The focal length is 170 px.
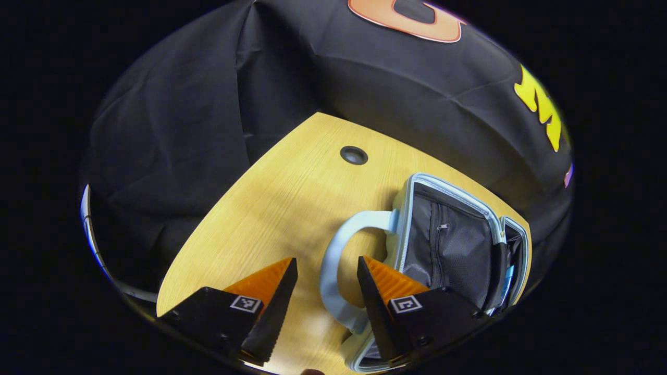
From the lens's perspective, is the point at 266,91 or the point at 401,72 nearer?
the point at 401,72

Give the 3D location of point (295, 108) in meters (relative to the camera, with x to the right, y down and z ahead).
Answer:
(-0.093, -0.228, 0.357)

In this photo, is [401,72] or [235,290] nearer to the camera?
[235,290]

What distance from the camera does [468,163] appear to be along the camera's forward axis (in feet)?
1.034

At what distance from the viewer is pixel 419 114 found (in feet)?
0.934

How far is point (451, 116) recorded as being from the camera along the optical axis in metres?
0.255

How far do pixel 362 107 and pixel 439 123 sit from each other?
177 mm

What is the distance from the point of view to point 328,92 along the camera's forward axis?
315 millimetres

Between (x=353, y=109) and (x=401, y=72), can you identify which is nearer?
(x=401, y=72)

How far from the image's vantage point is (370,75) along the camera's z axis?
254mm

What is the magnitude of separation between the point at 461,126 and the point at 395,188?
0.797ft

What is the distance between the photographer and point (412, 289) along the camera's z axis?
7.4cm

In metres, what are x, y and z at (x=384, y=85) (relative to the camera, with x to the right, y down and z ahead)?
(0.105, -0.240, 0.263)

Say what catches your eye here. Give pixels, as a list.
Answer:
- handle (333, 260)

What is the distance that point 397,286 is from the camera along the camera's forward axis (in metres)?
0.080

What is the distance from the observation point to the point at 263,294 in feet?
0.227

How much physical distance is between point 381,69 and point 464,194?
0.304 meters

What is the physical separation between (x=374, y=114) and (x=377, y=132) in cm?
5.0
